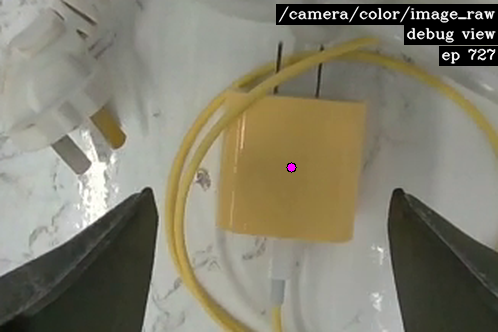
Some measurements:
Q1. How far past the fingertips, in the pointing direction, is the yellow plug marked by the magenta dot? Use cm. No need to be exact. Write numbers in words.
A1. two centimetres

